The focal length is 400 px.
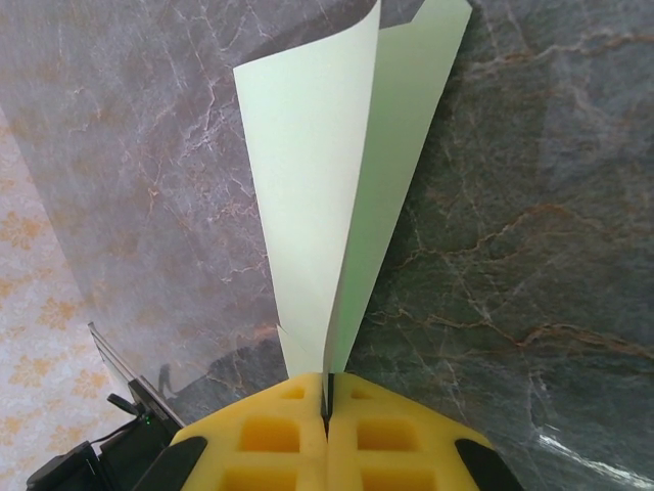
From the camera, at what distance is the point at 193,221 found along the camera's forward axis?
0.649ft

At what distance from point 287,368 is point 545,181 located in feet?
0.45

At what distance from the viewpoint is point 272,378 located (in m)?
0.20

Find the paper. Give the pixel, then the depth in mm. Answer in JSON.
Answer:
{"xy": [317, 205], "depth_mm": 127}

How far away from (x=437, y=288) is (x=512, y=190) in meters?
0.03

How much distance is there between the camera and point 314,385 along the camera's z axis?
0.271ft

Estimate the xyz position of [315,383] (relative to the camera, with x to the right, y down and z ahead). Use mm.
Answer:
(-3, 29, 83)

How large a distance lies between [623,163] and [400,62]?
47 millimetres

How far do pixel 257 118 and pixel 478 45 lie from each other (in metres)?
0.08

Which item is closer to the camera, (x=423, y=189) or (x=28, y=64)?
(x=423, y=189)

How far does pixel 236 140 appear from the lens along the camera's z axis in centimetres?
14.4

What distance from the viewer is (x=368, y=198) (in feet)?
0.36

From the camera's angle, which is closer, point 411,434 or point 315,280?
point 411,434

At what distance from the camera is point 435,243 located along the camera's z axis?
9.8 cm

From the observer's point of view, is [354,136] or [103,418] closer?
[354,136]

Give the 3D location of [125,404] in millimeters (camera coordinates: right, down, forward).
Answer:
(-246, 194, 473)

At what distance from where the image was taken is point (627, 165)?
64 millimetres

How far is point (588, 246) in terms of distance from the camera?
0.240ft
